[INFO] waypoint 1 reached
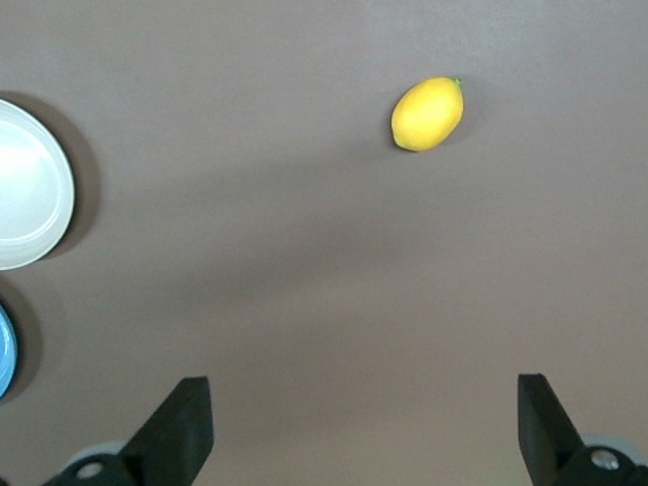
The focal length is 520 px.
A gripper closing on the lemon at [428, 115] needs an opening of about 7cm.
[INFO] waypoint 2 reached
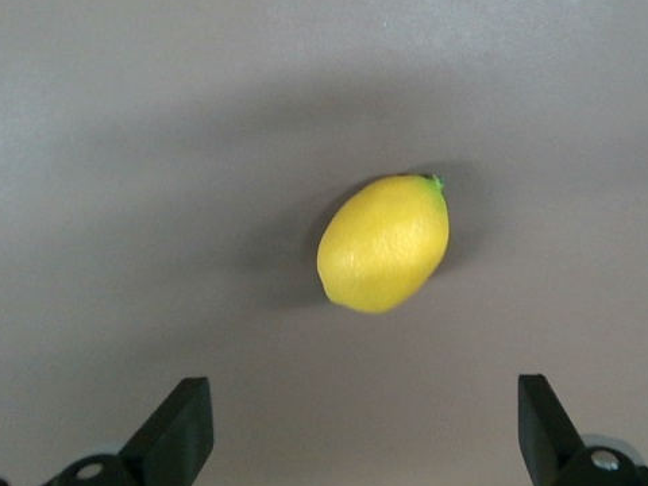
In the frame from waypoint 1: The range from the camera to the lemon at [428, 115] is 53cm.
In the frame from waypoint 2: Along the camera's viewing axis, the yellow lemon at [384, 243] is 28cm out.
